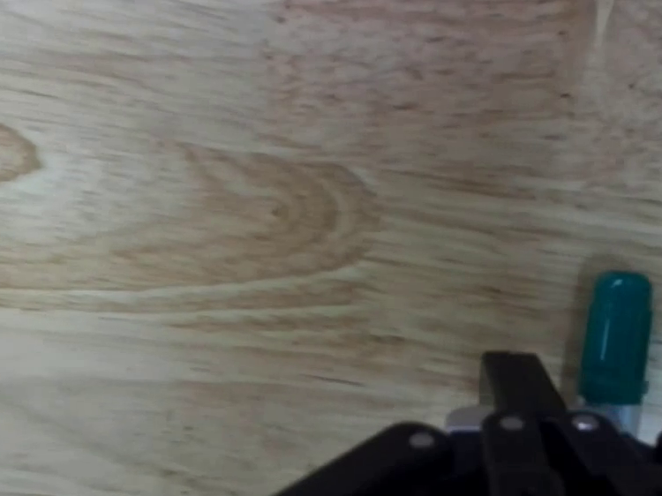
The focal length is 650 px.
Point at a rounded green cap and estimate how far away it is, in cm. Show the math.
Position in the image: (620, 319)
Endpoints: (611, 403), (621, 271)
Size in the image = √((621 - 611)² + (403 - 271)²) = 132 px
Actual size ≈ 3.5 cm
Distance = focal length · actual size / size in the image = 650 · 3.5 / 132 = 17.2 cm
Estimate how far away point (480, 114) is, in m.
0.173
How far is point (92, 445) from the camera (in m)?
0.189
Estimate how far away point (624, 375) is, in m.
0.168
